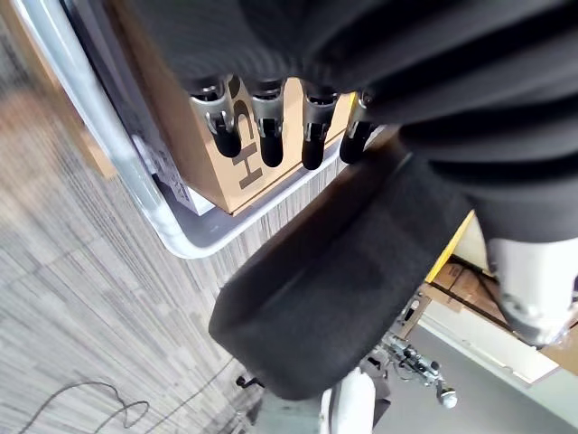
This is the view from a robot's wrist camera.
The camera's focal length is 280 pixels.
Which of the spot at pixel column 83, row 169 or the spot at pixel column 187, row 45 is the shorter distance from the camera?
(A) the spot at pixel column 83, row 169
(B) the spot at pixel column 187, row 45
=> (B)
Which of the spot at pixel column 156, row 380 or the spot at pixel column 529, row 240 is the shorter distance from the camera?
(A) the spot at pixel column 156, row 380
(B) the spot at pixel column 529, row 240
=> (B)
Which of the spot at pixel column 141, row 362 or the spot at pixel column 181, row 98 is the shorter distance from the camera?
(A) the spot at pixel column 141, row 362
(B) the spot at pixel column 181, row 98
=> (B)
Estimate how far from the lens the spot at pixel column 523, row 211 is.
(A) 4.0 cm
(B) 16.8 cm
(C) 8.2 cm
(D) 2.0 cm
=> (C)
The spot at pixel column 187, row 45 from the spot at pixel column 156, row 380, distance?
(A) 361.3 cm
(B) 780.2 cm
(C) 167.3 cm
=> (C)
